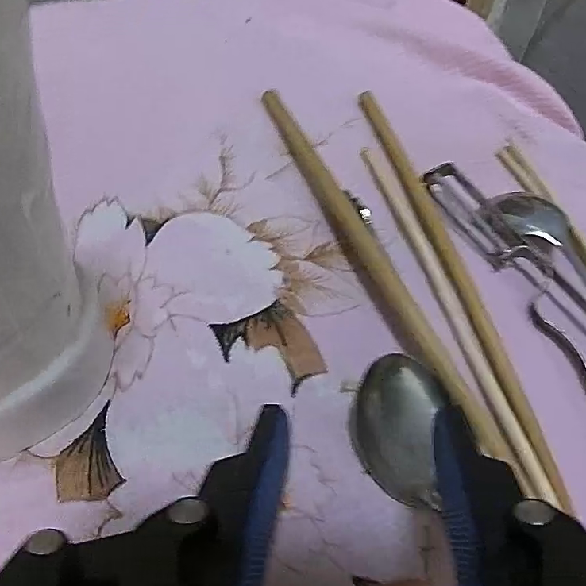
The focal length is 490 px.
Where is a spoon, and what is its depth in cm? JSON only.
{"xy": [394, 426], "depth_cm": 12.8}
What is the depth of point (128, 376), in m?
0.130
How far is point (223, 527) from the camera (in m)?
0.076
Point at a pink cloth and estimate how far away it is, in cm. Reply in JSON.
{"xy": [163, 93], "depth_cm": 21.5}
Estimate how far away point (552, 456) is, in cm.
14.2
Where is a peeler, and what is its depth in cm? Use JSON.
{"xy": [481, 228], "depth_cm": 19.9}
